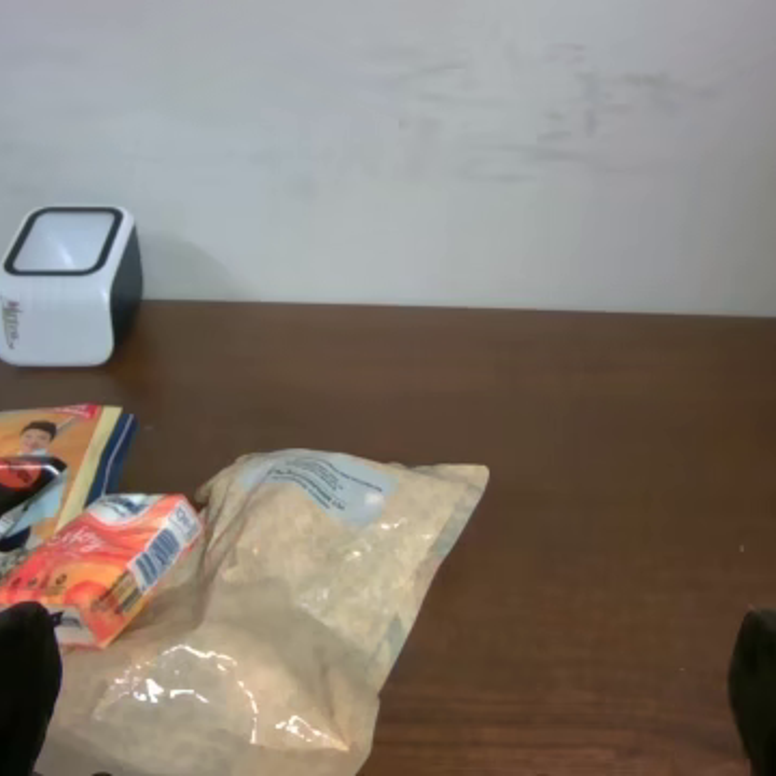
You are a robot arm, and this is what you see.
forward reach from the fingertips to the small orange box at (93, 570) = 15 centimetres
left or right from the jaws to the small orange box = Left
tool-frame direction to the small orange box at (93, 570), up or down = Down
